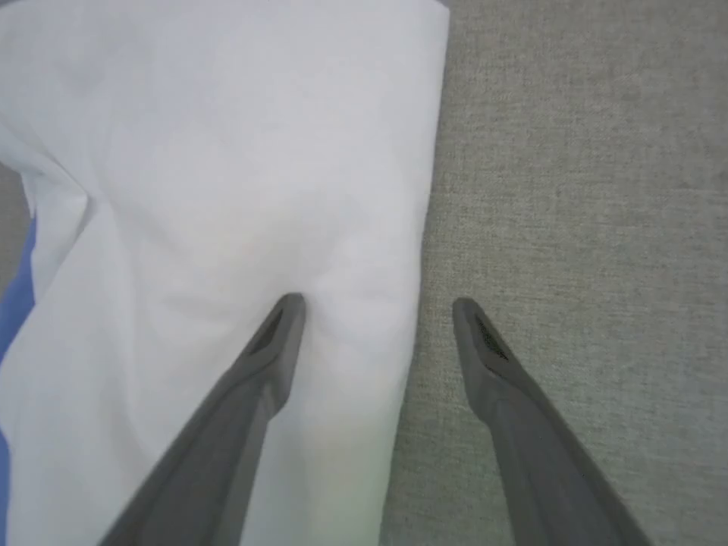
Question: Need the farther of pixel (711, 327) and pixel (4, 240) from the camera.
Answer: Pixel (4, 240).

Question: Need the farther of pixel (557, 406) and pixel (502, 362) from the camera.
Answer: Pixel (557, 406).

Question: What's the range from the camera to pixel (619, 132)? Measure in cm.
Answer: Approx. 12.1 centimetres.

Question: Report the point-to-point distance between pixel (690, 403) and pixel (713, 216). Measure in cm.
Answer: Approx. 5.6 centimetres.

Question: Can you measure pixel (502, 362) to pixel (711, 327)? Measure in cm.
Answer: Approx. 7.6 centimetres.

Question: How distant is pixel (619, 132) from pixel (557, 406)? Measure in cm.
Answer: Approx. 9.0 centimetres.

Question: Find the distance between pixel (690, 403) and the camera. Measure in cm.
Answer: Approx. 10.6 centimetres.

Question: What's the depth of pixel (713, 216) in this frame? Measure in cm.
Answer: Approx. 11.0 centimetres.

